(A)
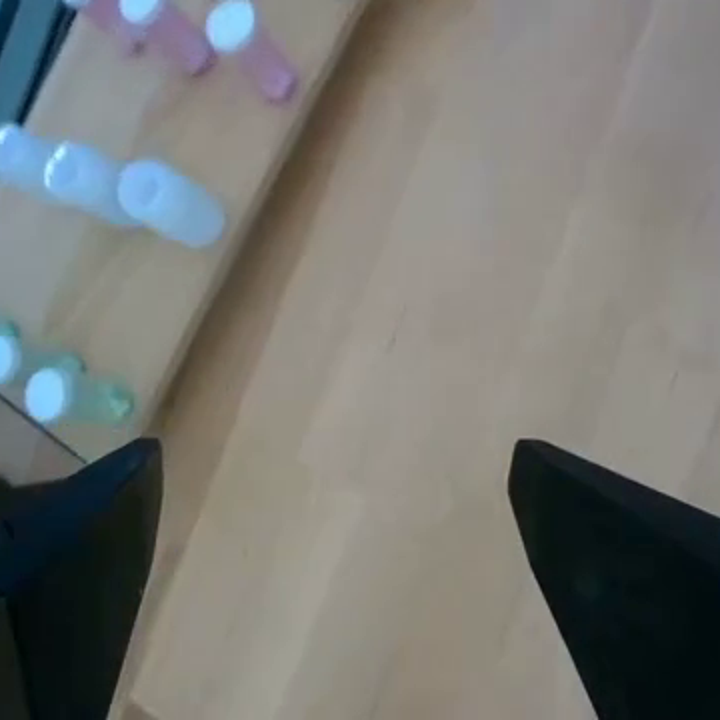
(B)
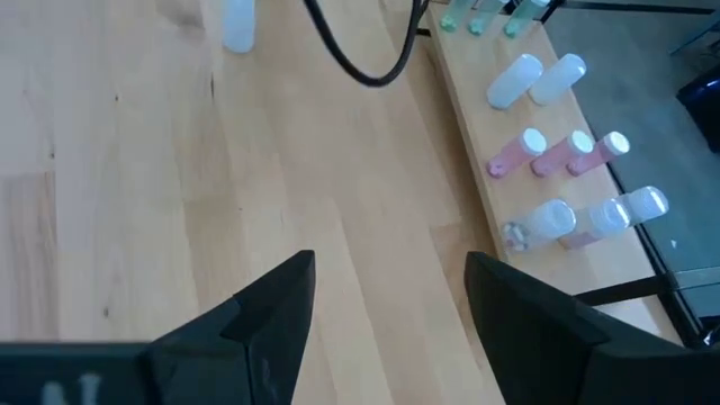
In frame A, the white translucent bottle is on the left.
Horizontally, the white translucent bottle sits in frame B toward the right.
